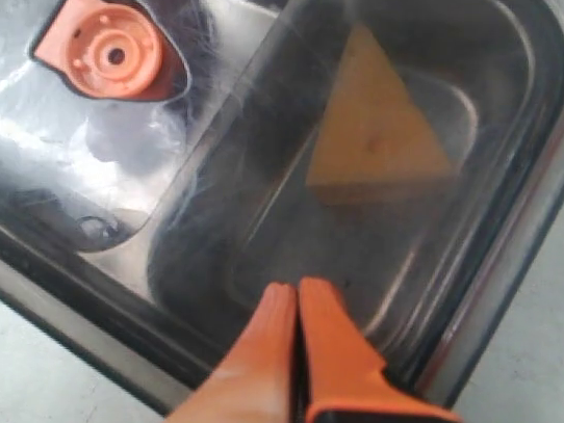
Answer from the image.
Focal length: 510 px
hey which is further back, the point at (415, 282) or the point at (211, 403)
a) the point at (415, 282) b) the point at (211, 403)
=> a
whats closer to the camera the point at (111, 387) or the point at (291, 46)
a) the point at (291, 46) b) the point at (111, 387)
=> a
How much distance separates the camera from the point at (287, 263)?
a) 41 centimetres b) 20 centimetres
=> b
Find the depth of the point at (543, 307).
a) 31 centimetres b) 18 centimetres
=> b
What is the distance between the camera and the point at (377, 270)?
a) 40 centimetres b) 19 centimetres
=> b
